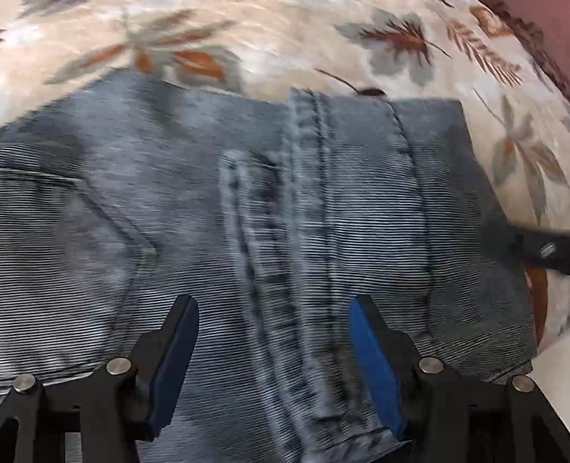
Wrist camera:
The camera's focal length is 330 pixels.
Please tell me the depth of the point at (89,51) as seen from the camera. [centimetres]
roughly 21.1 centimetres
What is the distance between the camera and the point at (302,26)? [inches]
roughly 10.9 inches
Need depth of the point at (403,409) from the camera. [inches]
roughly 2.6 inches
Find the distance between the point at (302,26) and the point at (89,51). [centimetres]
roughly 20.0 centimetres
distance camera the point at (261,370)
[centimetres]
roughly 13.7 centimetres
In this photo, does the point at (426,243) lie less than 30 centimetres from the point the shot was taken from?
yes
